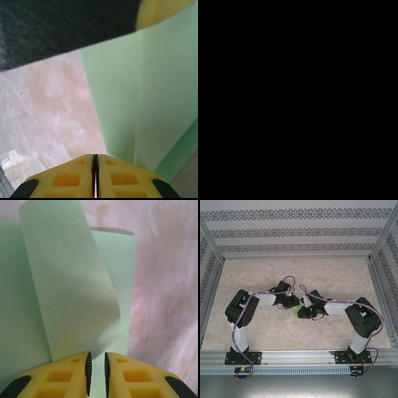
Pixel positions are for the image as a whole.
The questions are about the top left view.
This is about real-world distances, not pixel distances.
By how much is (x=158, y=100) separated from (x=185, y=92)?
0.042 ft

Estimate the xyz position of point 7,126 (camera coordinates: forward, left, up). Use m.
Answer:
(0.232, 0.134, -0.041)

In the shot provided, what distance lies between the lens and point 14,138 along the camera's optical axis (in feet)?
0.724

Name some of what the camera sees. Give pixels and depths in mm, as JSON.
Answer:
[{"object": "paper", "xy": [169, 91], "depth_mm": 77}]

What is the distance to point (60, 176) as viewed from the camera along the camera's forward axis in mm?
70

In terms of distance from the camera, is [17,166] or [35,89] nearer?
[35,89]

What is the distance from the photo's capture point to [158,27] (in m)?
0.077

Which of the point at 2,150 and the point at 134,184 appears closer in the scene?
the point at 134,184

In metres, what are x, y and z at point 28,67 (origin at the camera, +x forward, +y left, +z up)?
(0.164, 0.072, 0.032)

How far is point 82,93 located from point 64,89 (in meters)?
0.021

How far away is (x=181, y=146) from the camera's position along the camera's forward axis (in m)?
0.078

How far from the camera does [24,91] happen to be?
17.7 centimetres

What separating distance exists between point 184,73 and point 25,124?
17.7 cm

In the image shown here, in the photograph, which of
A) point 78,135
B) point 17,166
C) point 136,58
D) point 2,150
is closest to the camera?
point 136,58

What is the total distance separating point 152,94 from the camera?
8.2 cm

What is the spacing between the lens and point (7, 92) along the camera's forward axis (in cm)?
21.0

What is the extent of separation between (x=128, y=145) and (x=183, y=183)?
32mm

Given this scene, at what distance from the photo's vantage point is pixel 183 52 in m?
0.072
